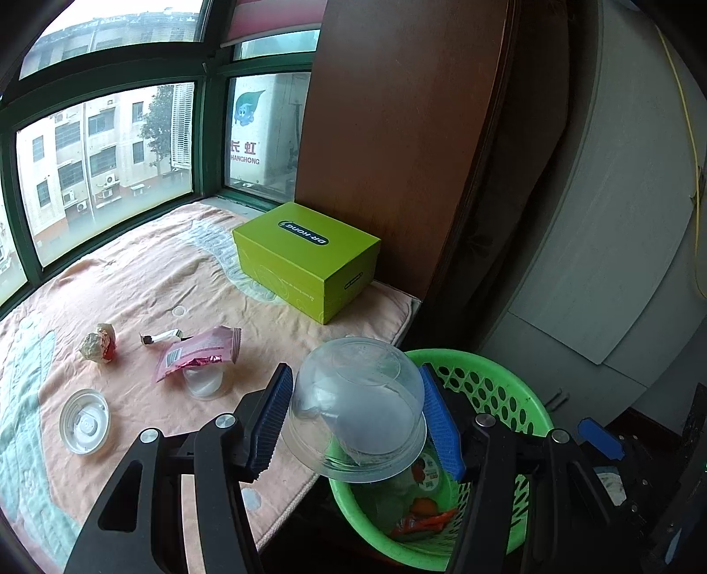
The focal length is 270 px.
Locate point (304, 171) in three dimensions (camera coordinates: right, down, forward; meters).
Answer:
(-0.090, -0.239, 0.458)

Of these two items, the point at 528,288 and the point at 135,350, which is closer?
the point at 135,350

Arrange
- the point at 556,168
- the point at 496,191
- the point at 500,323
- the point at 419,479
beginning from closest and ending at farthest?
the point at 419,479 < the point at 556,168 < the point at 496,191 < the point at 500,323

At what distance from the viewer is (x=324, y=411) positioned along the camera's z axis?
9.2 centimetres

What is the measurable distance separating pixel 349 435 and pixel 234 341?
0.798ft

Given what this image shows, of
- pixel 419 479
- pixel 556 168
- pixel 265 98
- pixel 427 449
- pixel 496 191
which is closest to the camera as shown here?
pixel 419 479

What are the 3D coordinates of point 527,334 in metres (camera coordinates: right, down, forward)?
(0.475, 0.092, 0.626)

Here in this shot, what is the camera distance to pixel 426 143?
0.336 metres

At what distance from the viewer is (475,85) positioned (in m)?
0.253

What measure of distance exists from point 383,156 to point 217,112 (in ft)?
2.020

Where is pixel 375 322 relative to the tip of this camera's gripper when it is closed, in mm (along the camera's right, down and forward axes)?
(36, 0, 285)

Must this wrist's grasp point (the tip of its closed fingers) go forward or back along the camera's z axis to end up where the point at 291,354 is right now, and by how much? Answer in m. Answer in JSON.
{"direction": "forward", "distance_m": 0.218}

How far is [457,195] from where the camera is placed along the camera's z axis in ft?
1.168

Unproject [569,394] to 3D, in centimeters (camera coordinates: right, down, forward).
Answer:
(70.2, 30.5, 63.4)

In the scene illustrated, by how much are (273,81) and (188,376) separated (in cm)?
96.9

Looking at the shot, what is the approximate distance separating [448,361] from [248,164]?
1024mm

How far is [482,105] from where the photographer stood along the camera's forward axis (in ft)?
0.874

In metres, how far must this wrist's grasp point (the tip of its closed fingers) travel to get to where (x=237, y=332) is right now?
0.227

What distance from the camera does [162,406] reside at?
25.0 cm

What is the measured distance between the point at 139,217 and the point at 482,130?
0.842m

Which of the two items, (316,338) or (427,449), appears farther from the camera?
(427,449)

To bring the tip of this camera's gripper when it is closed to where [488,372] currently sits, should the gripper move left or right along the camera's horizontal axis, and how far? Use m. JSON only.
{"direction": "right", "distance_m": 0.182}

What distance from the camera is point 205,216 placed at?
0.630 m

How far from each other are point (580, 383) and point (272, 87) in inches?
56.08

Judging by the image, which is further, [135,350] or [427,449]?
[427,449]

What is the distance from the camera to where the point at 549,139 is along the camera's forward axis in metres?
0.438

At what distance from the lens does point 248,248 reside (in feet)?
1.352
